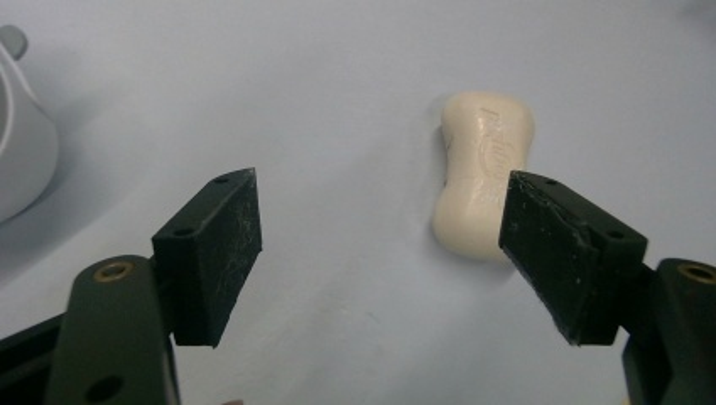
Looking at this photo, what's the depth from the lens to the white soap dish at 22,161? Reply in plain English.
The camera is 15.3 cm from the white soap dish at 22,161.

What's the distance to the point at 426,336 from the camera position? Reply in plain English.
Around 17.6 cm.

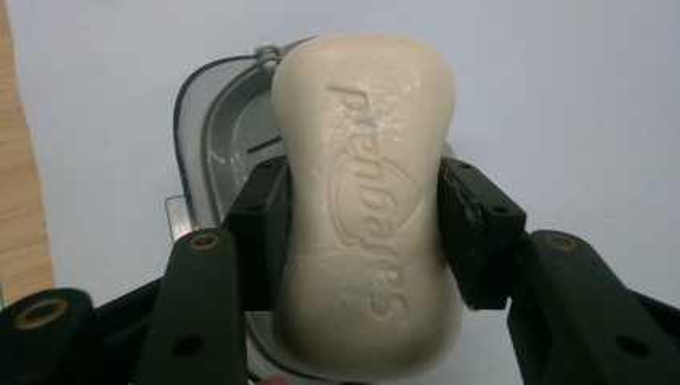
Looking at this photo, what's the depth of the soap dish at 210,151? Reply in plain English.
The camera is 13.9 cm from the soap dish at 210,151.

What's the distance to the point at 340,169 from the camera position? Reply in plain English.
Around 9.4 cm.

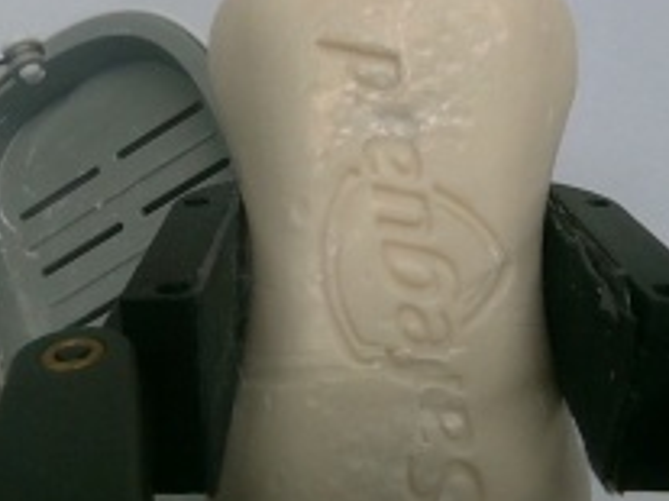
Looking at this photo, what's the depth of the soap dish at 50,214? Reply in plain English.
The camera is 17.9 cm from the soap dish at 50,214.

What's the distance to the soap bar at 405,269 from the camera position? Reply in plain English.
Around 9.4 cm.

